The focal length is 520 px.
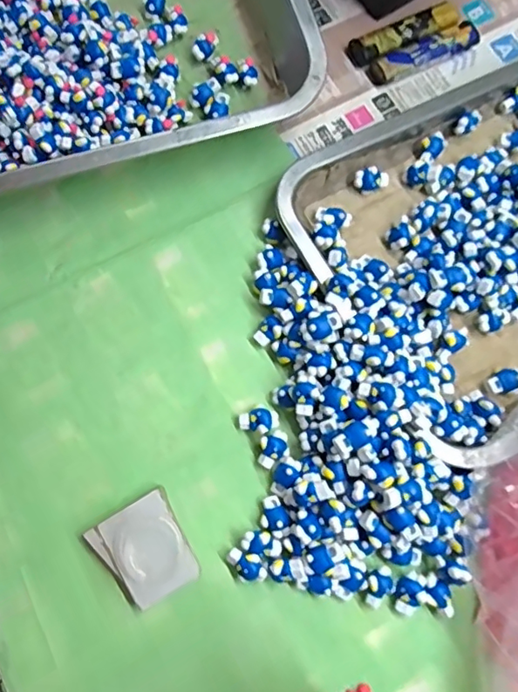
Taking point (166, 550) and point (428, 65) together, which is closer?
point (166, 550)

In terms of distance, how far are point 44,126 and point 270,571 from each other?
292mm

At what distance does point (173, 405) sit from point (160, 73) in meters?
0.222

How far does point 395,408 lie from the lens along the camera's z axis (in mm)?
298

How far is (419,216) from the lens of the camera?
351mm

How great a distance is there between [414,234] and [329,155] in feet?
0.238

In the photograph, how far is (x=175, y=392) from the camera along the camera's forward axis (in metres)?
0.310

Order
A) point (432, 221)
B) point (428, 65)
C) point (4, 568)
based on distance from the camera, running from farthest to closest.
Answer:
point (428, 65) > point (432, 221) > point (4, 568)

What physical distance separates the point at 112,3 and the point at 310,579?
15.68 inches

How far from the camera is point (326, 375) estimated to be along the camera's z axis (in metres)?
0.311

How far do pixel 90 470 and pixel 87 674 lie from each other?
4.07 inches

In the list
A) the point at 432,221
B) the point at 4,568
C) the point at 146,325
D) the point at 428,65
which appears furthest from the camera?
the point at 428,65

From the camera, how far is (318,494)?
29.0cm

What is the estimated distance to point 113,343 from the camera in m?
0.308

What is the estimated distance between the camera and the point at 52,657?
0.259m

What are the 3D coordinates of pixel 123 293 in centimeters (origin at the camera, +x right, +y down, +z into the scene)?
(-8.8, -3.2, 31.7)

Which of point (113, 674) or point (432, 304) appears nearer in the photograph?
point (113, 674)

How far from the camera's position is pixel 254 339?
0.325 metres

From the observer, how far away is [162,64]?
13.63 inches

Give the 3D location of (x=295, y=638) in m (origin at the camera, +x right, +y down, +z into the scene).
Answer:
(0.015, 0.158, 0.292)

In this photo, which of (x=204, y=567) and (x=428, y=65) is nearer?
(x=204, y=567)

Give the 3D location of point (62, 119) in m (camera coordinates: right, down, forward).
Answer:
(-0.127, -0.143, 0.312)

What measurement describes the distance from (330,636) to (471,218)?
0.263 metres
